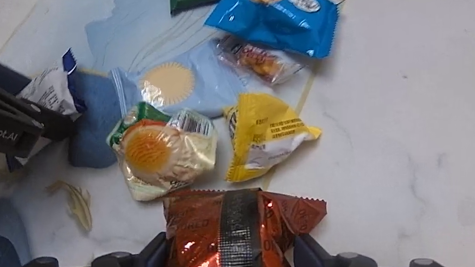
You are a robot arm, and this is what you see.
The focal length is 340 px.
Q: For someone standing behind the camera and facing the same way, is the blue cookie packet at (279, 16) to their left or right of the yellow disc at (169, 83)?
A: right
Q: If this photo were flipped horizontally, which side of the blue cookie packet at (279, 16) would the yellow disc appear on, right or left?
A: right
